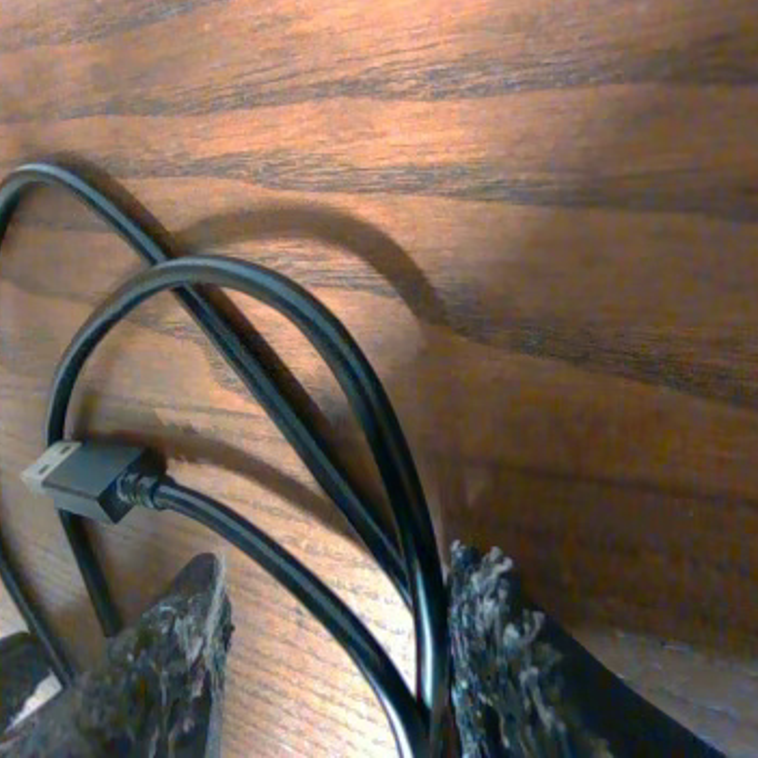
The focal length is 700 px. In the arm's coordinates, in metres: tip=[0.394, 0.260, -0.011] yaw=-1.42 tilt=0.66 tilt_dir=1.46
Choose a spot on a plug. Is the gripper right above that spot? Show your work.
Plug: at (96, 476)
Going straight down, the gripper lands at: (385, 587)
Gap right in the image ≈ -0.061 m
Gap up in the image ≈ 0.003 m
Image right, in the arm's axes = (cos(yaw), sin(yaw)) = (cos(-1.42), sin(-1.42)) = (0.150, -0.989)
Image up, in the arm's axes = (-sin(yaw), cos(yaw)) = (0.989, 0.150)
Move = gap right * image right + gap up * image up = -0.061 * (0.150, -0.989) + 0.003 * (0.989, 0.150) = (-0.006, 0.061) m
Goal = tip + move = (0.394, 0.260) + (-0.006, 0.061) = (0.388, 0.321) m
Length of the move = sqrt((-0.006)^2 + 0.061^2) = 0.061 m
Lined up (within 0.02 m)? 0.061 >= 0.02, so no
